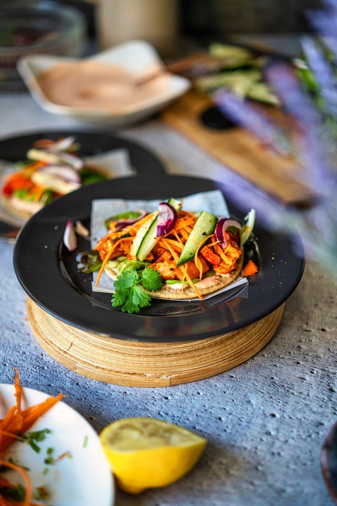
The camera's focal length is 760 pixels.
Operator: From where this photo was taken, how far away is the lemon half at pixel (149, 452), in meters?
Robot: Approximately 0.558 meters.
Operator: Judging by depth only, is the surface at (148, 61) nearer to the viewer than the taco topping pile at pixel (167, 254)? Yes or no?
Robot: no
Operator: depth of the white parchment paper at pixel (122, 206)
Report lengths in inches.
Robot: About 31.7 inches from the camera.
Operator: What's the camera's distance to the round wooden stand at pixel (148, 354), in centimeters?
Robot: That's 66.8 centimeters.
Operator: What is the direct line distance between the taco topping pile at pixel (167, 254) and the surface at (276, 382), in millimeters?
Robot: Estimated: 153 millimeters.
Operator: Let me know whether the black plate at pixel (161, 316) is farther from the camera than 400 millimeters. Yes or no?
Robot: yes
